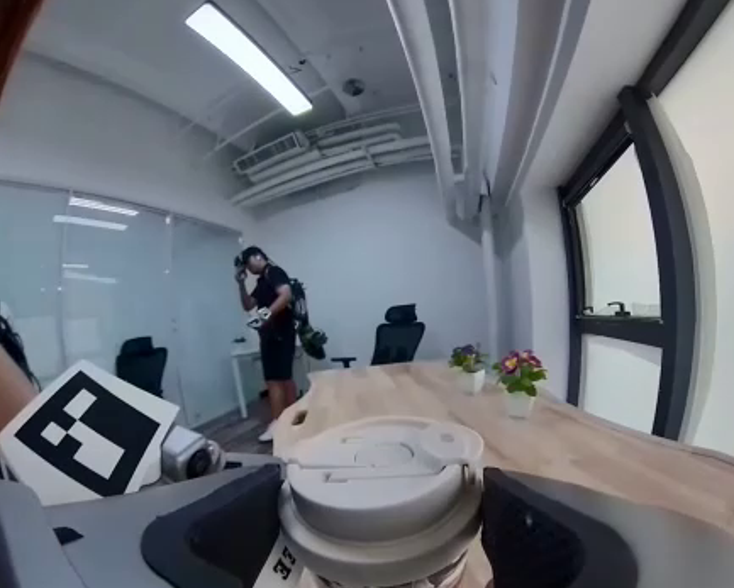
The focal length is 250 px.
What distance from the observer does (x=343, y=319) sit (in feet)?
10.808

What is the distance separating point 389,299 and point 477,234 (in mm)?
1278

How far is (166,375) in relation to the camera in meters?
2.362

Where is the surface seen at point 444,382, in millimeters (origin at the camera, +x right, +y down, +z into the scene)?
(289, 318, 876)

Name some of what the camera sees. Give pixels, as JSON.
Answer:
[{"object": "lid", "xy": [382, 483]}, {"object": "person", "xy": [275, 309]}]

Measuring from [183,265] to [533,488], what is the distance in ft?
11.867

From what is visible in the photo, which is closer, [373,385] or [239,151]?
[373,385]

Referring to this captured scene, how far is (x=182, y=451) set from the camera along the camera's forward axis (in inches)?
3.70

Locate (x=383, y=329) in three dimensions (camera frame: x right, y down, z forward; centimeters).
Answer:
(16.6, 34.4, 248.3)

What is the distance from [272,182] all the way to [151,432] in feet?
12.182

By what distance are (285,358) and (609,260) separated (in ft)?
7.388

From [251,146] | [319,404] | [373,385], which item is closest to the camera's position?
[319,404]

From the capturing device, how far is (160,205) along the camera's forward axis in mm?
2498

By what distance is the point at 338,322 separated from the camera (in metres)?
3.311

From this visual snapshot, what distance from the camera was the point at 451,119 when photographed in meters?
2.557

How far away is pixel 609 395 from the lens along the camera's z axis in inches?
38.17

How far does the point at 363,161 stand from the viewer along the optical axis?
297.8 cm

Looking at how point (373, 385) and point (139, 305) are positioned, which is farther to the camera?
point (139, 305)
